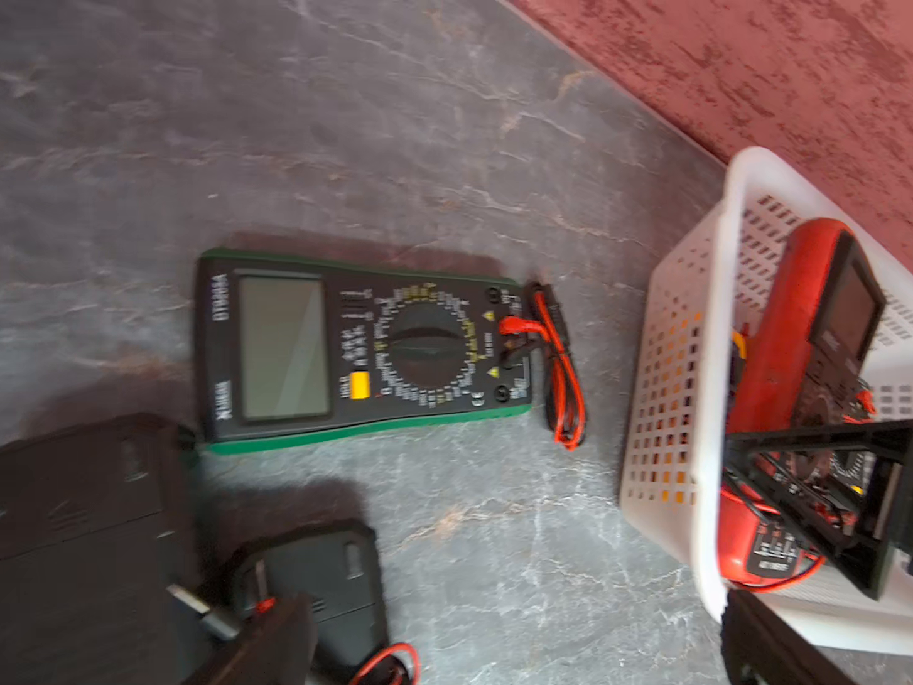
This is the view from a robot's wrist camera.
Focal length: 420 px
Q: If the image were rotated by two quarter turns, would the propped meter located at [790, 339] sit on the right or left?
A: left
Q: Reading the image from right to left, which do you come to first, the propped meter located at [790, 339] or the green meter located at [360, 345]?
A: the propped meter
